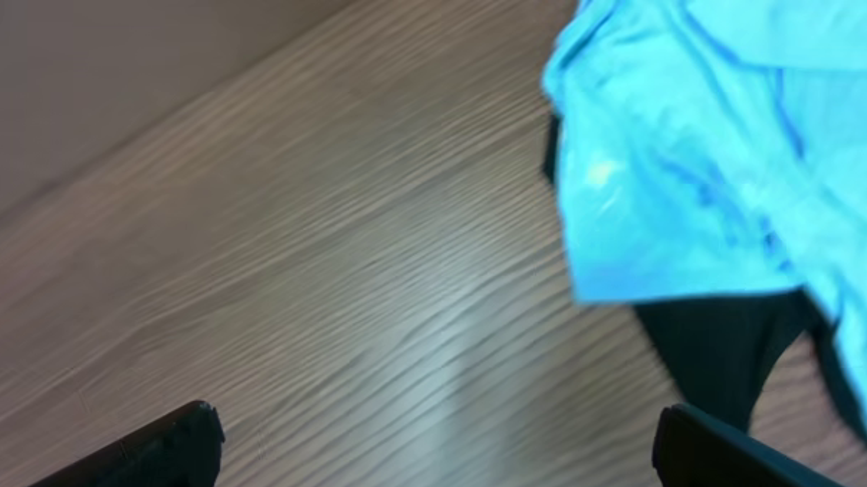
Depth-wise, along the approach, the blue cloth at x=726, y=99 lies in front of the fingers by 26.2 centimetres.
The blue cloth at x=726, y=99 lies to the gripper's right.
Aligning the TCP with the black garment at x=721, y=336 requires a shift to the right.
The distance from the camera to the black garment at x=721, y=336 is 29.4 centimetres.
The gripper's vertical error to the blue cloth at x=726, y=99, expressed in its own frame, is 3.7 centimetres up.
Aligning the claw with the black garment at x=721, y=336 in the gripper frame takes 17.9 centimetres right and 9.8 centimetres down.
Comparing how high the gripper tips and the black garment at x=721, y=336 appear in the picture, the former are lower.
